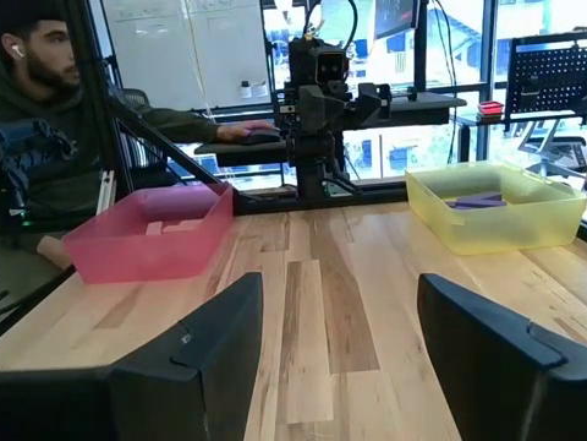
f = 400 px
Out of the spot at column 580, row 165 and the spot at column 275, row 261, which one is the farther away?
the spot at column 580, row 165
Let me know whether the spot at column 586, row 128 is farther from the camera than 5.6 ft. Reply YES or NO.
YES
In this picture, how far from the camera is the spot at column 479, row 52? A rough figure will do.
11 ft
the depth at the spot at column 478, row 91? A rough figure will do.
11 ft
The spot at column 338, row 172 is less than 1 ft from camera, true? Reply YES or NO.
NO
